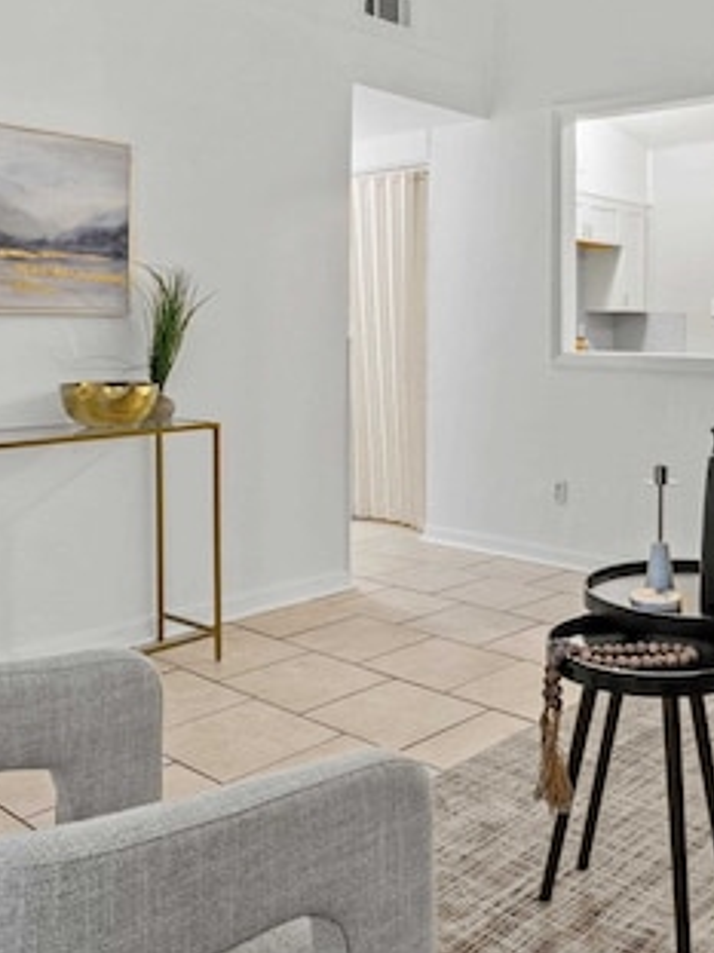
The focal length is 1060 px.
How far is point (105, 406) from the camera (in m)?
3.463
